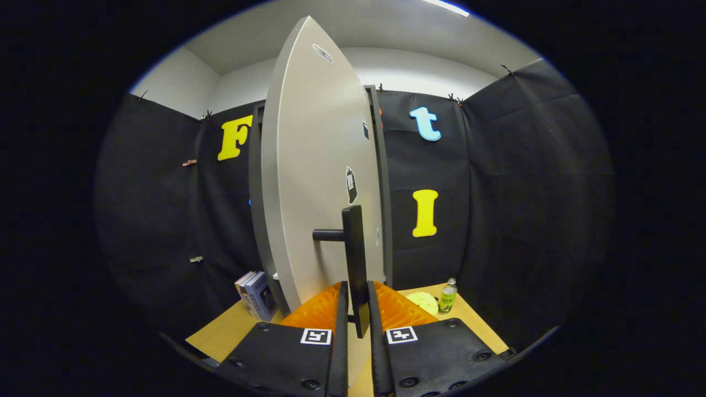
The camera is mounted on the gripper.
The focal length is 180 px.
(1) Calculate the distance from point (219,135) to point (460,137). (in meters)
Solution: Around 1.705 meters.
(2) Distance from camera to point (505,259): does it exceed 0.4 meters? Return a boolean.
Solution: True
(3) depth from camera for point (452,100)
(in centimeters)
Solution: Around 102.1 centimeters.
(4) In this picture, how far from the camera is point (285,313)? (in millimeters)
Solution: Around 521 millimeters.
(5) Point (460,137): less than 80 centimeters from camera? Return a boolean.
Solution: False
